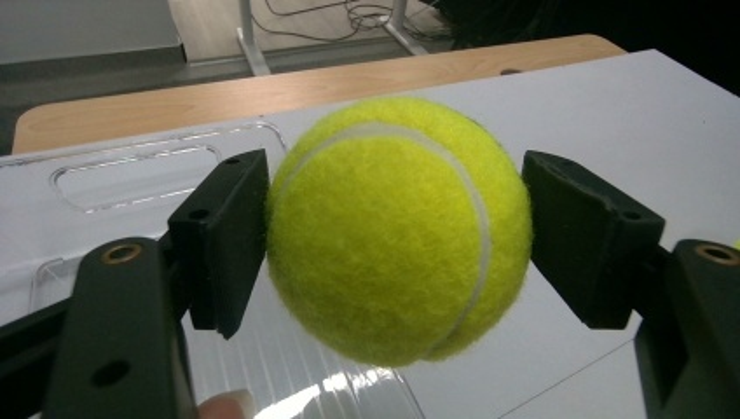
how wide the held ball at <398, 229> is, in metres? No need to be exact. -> 0.07
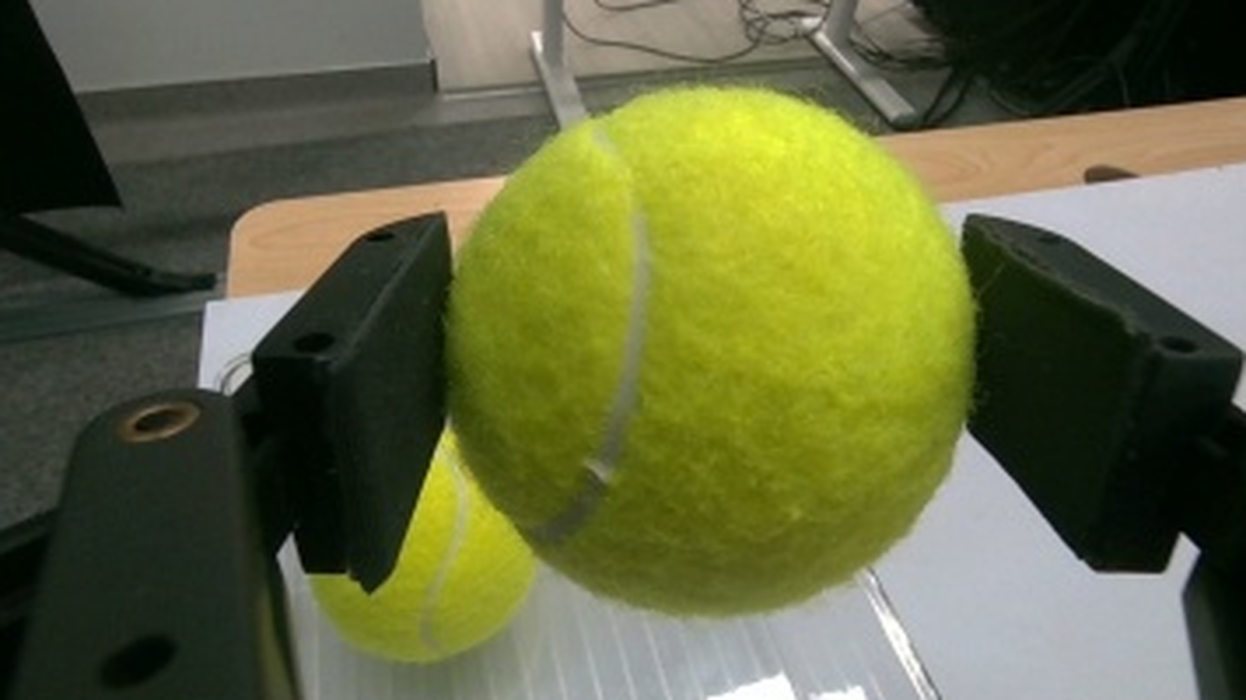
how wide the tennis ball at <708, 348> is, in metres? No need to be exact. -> 0.07
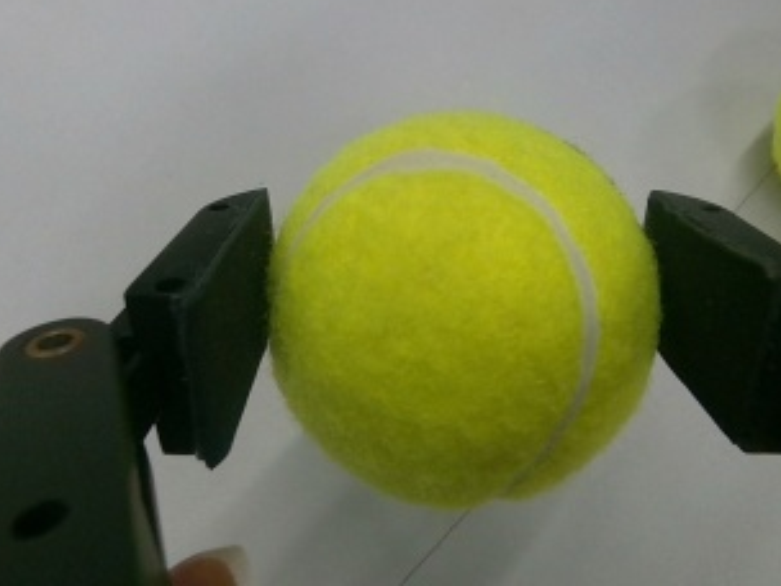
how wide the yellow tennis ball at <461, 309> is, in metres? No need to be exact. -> 0.07
